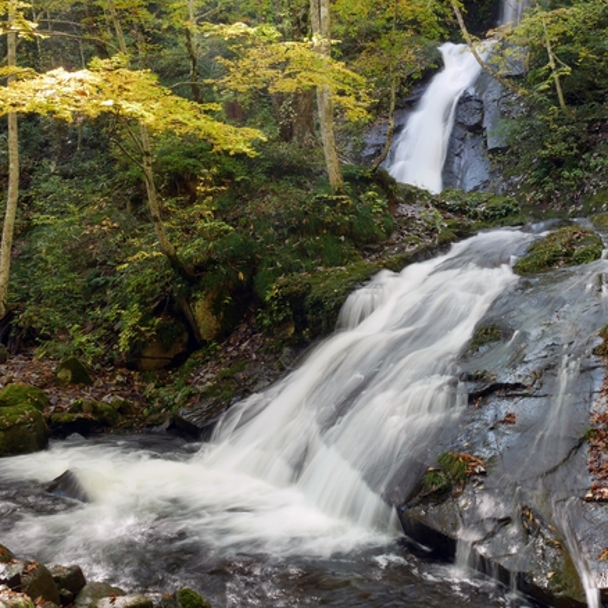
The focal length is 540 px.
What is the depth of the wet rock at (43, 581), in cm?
388.5
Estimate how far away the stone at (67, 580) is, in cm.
432.2
